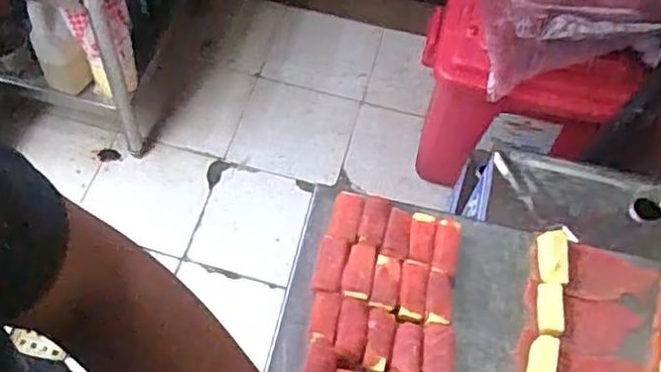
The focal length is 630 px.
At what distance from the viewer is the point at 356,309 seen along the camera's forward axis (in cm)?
51.7

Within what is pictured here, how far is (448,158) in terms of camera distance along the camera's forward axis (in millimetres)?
1556

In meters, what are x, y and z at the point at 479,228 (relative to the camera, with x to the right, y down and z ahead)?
(0.135, 0.040, 0.598)

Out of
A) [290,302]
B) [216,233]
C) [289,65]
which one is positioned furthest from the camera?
[289,65]

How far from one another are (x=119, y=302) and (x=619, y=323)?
1.376 feet

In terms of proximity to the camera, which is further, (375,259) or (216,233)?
(216,233)

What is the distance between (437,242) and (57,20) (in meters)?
1.157

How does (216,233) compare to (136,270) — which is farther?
(216,233)

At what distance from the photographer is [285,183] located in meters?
1.702

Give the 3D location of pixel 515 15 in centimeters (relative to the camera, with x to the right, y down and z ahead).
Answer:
(33.1, -30.8, 122.0)

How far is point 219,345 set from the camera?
388 mm

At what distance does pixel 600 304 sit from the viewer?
1.873 feet

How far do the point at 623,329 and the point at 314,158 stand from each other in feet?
4.038

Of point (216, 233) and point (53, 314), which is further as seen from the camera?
point (216, 233)

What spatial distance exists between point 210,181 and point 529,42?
0.872m

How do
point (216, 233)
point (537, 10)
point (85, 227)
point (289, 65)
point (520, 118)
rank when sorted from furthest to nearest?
point (289, 65)
point (216, 233)
point (520, 118)
point (537, 10)
point (85, 227)

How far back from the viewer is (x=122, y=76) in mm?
1473

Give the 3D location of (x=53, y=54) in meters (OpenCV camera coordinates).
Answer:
(-0.664, -0.317, 1.473)

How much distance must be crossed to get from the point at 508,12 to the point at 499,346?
0.839 meters

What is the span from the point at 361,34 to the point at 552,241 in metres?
1.524

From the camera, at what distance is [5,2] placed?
4.563 ft

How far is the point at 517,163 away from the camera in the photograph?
2.930 ft

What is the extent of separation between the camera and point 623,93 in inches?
50.57
